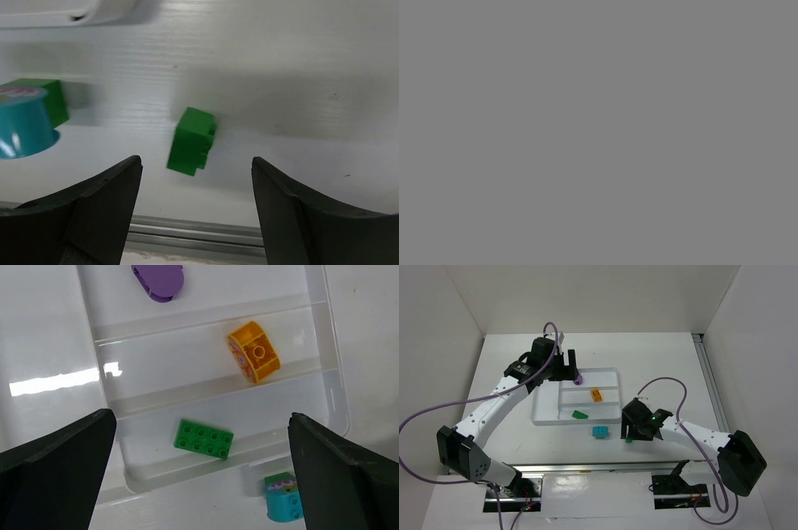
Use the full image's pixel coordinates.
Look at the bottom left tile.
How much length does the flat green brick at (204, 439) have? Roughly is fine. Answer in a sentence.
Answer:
The longest measurement of the flat green brick at (204, 439) is around 0.06 meters.
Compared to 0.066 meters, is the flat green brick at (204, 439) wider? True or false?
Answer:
false
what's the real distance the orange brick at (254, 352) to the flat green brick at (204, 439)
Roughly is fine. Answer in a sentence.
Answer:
A string stretched from the orange brick at (254, 352) to the flat green brick at (204, 439) would measure 0.11 meters.
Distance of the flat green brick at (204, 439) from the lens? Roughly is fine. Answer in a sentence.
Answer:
From the lens, the flat green brick at (204, 439) is about 0.37 meters away.
